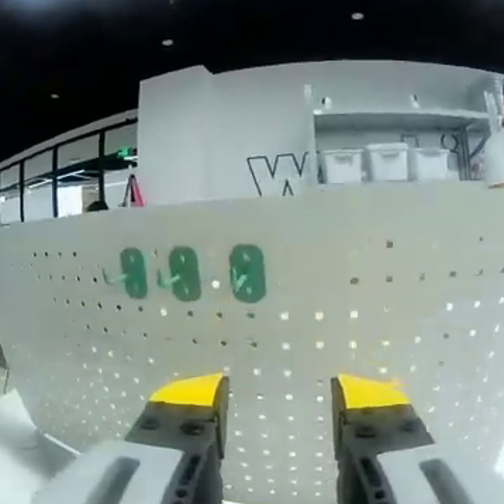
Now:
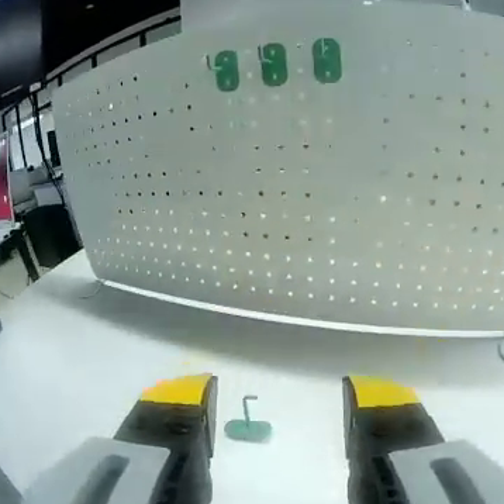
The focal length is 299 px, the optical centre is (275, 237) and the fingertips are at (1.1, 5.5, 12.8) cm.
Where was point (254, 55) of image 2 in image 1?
[163, 260]
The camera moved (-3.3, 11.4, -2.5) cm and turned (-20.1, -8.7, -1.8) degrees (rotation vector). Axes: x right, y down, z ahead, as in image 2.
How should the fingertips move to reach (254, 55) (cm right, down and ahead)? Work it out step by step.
Match in image 1: (163, 260)
Lens distortion: too large to triangulate
Estimated depth ≈ 25.5 cm
Right of the camera ≈ -2.1 cm
Down from the camera ≈ -18.0 cm
Offset = (right, down, depth) − fingertips = (-2.1, -18.0, 25.5) − (1.1, 5.5, 12.8) = (-3.2, -23.5, 12.7) cm
Would the fingertips close on that exact spot? no
